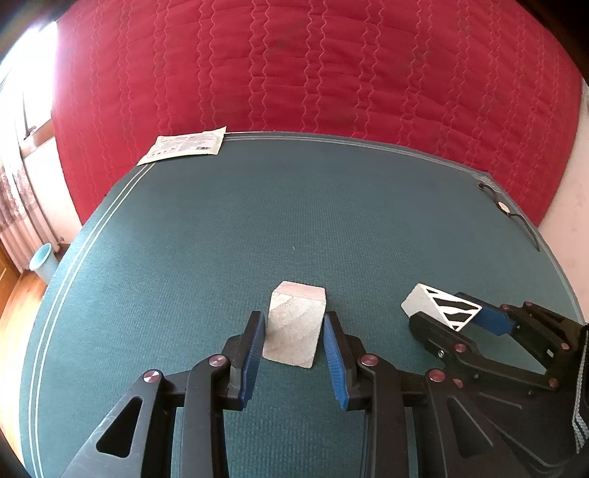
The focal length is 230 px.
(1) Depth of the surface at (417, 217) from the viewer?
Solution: Approximately 22.7 cm
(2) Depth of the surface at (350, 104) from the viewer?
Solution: Approximately 34.7 cm
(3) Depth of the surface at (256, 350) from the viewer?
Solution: Approximately 9.4 cm
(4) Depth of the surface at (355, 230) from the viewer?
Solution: Approximately 20.3 cm
